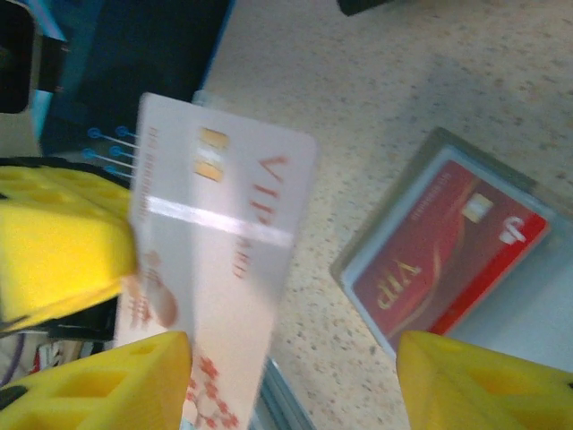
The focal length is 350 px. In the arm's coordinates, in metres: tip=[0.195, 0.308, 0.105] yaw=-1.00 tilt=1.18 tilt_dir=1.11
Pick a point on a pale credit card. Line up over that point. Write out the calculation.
Pale credit card: pixel (223, 242)
Spot straight below the gripper: (293, 348)
Error right in the image ≈ 0.006 m (measured parallel to the ground, though from here the point appears left of the landing spot)
Error up in the image ≈ 0.022 m
Image right, in the arm's axes = (cos(yaw), sin(yaw)) = (cos(-1.00), sin(-1.00)) = (0.540, -0.841)
Image up, in the arm's axes = (-sin(yaw), cos(yaw)) = (0.841, 0.540)
Move = error right × image right + error up × image up = 0.006 × (0.540, -0.841) + 0.022 × (0.841, 0.540) = (0.022, 0.007) m
New position = tip + move = (0.195, 0.308) + (0.022, 0.007) = (0.217, 0.315) m
Length of the move = √(0.022² + 0.007²) = 0.023 m
Lined up before the move (within 0.02 m)? 0.023 ≥ 0.02, so no
